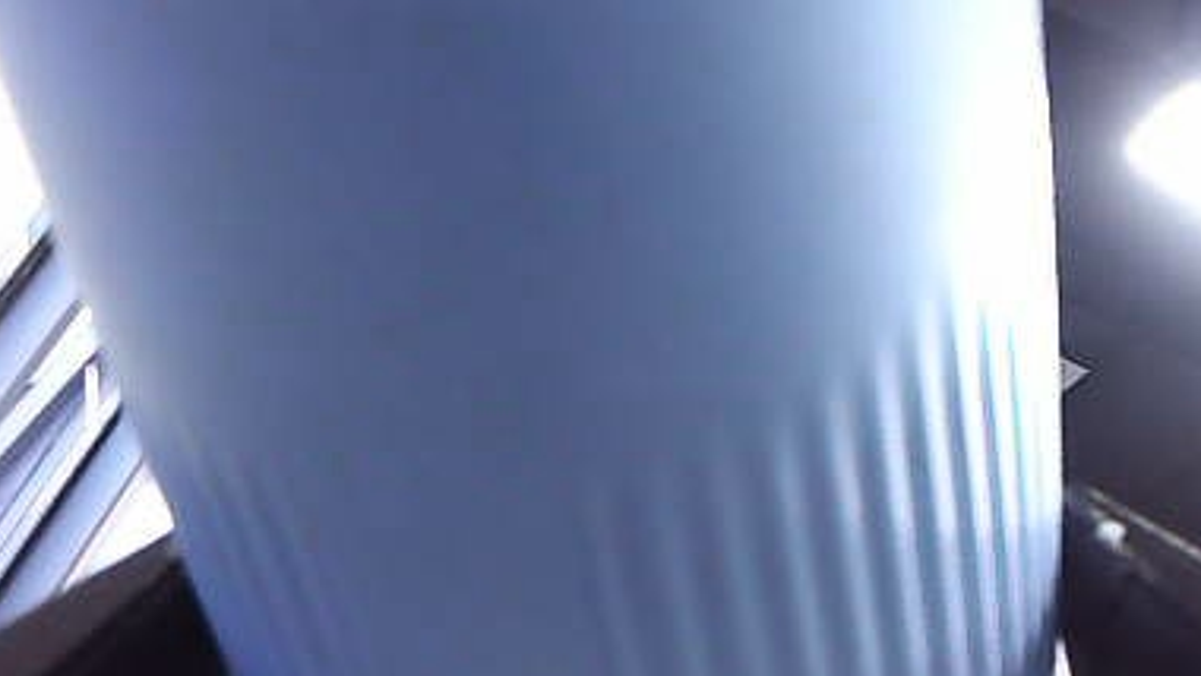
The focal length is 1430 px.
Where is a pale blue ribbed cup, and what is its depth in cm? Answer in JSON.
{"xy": [560, 216], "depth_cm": 7.3}
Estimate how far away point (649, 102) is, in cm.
7.1
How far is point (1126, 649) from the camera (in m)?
0.108
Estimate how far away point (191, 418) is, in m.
0.086
